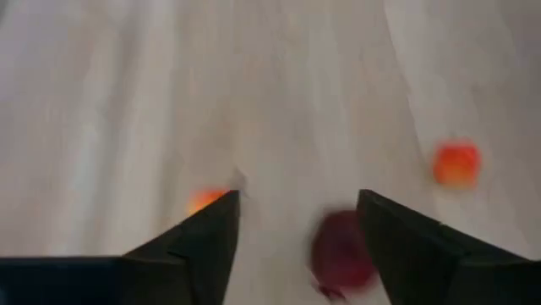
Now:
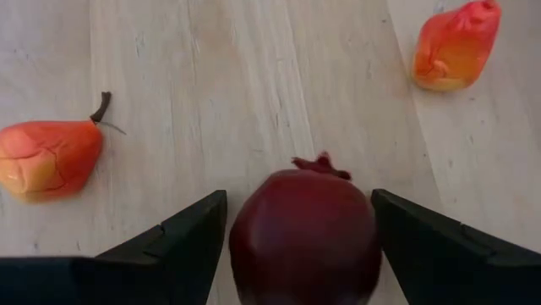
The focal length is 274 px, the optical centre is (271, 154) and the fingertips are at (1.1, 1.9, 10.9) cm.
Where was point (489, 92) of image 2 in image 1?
[485, 192]
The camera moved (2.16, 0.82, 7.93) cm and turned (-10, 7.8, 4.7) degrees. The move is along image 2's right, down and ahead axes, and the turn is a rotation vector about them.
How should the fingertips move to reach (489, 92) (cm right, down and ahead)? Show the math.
Match in image 1: (485, 192)
Lens distortion: small
Without the rotation = (485, 192) rotated by (10, -7.8, -4.7) degrees = (430, 128)
Parallax in x = 430 - 489 = -59 px
Pixels from centre = 430 - 271 = 159 px
Depth = (focal length × move right - pixels from centre × move ahead) / parallax = (274 × 2.16 - 159 × 7.93) / (-59) = (591.84 - 1260.87) / (-59) = -669.03 / (-59) = 11.3 cm
Right of the camera = (x - centre x) × depth / focal length = (489 - 271) × 11.3 / 274 = 9.0 cm
Down from the camera = (y - centre y) × depth / focal length = (92 - 154) × 11.3 / 274 = -2.6 cm
From the fingertips = (right, down, depth) - fingertips = (9.0, -2.6, 11.3) - (1.1, 1.9, 10.9) = (7.9, -4.5, 0.4) cm
Would the fingertips close on that exact spot? no
